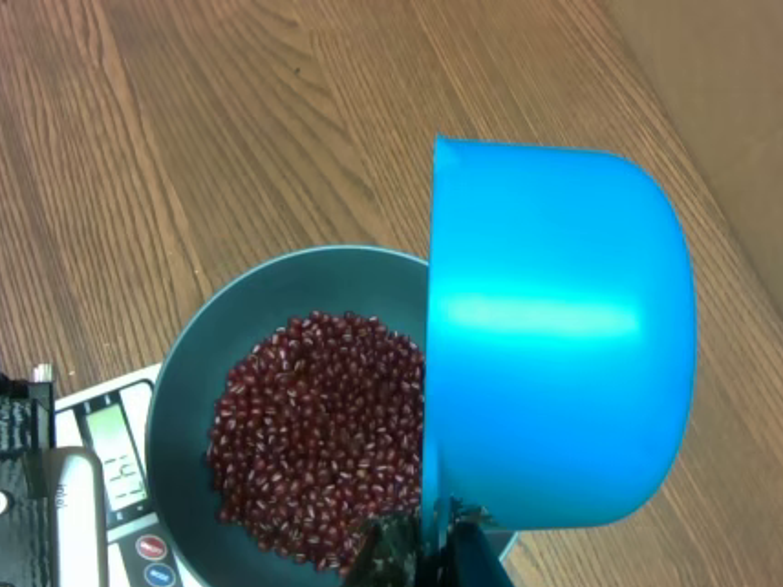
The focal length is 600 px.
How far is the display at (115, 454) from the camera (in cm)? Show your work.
Real size ≈ 5.2 cm
Edge pixels: (103, 409), (130, 504)
Size in the image = √((130 - 103)² + (504 - 409)²) = 99 px
Depth = focal length × real size / size in the image = 600 × 5.2 / 99 = 31.5 cm
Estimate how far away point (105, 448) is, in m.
0.307
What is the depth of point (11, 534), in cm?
13.1
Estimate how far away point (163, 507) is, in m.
0.232
